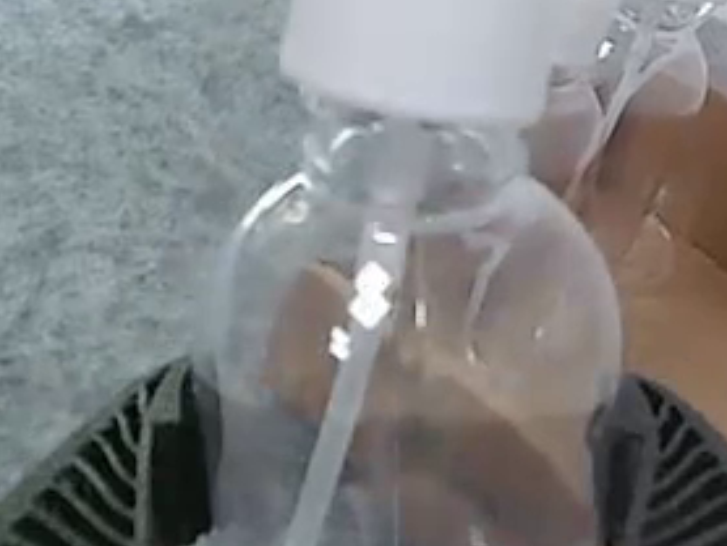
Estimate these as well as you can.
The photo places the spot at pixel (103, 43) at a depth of 39.2 centimetres.
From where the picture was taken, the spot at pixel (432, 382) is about 11.7 centimetres away.
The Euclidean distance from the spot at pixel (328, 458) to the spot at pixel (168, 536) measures 1.7 centimetres.
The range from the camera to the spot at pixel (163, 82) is 38.4 centimetres.
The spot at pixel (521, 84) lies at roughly 10.2 centimetres from the camera.
